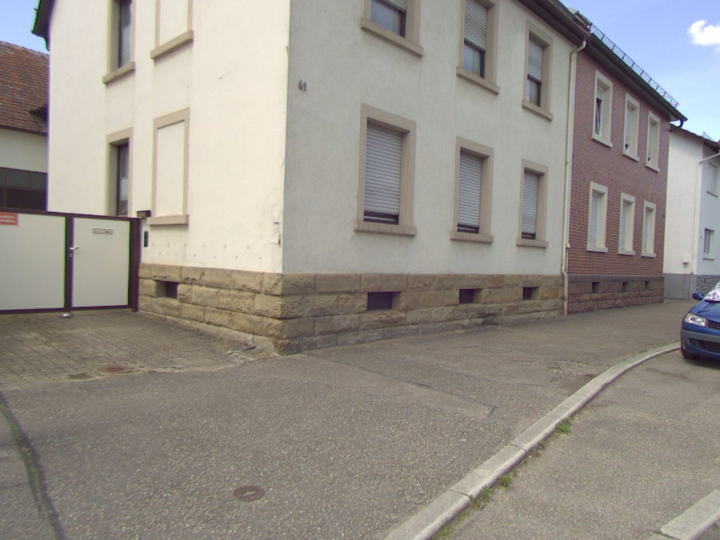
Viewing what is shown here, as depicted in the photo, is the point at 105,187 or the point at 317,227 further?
the point at 105,187

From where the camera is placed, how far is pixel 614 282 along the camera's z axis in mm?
15723

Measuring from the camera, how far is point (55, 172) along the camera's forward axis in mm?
13579

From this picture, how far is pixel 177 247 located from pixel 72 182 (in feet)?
17.7

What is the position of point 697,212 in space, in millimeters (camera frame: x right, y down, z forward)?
(15170, -2493, 23374)

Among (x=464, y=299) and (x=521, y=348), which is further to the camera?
(x=464, y=299)

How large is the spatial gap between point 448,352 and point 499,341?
1660 millimetres

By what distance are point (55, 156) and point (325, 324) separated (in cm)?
989

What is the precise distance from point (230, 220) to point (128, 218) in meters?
3.05

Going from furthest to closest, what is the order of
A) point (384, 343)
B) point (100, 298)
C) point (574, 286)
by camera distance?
point (574, 286) > point (100, 298) > point (384, 343)

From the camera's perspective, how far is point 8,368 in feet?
19.2

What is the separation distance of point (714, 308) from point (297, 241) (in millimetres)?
6432

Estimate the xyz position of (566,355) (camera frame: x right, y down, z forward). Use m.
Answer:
(3.08, 1.22, 7.84)

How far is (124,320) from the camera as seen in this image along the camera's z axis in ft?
30.1

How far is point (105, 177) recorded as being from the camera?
11296 millimetres

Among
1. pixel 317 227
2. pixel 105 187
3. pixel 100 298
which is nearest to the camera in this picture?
pixel 317 227

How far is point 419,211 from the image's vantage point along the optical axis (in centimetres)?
912

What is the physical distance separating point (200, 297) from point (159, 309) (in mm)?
1461

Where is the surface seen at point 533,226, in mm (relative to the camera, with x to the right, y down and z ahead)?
(4111, -1001, 12431)

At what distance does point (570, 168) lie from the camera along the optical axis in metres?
13.2

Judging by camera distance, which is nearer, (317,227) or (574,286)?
(317,227)

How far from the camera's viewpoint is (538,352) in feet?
26.3

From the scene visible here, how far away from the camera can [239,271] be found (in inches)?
304
